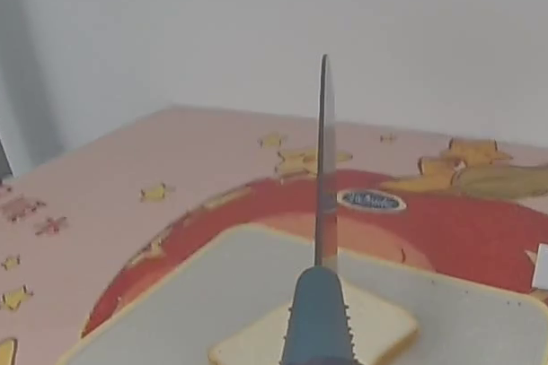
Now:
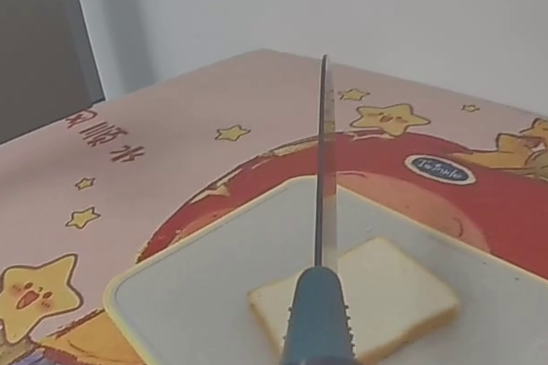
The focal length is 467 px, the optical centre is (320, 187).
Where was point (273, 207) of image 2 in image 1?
[213, 261]
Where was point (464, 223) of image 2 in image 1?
[404, 248]
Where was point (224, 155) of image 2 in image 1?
[152, 216]
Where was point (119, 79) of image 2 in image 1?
[25, 153]
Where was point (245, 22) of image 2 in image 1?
[152, 81]
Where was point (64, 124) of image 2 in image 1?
out of view
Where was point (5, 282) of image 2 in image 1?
out of view
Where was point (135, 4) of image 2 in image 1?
[36, 73]
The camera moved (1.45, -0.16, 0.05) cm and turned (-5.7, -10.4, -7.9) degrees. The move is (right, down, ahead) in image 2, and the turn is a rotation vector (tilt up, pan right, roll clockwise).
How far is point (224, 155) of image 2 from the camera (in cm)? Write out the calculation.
Match in image 1: (152, 216)
Lens distortion: too large to triangulate
Depth ≈ 44.4 cm
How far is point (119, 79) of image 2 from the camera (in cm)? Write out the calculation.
Match in image 1: (25, 153)
Lens distortion: too large to triangulate
Depth ≈ 127.1 cm
